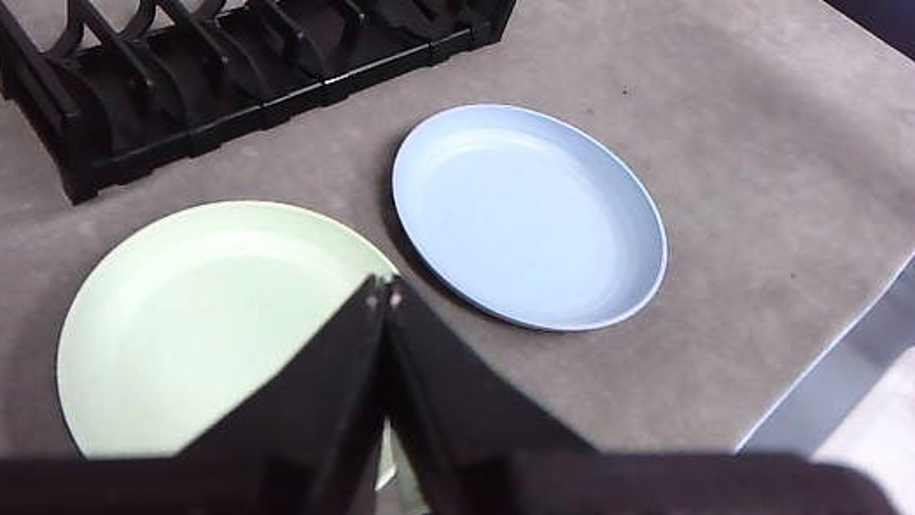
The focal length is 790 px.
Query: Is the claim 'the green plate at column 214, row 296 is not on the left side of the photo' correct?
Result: no
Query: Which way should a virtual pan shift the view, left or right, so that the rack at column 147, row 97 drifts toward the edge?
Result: right
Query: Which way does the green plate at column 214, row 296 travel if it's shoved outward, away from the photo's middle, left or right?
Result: left
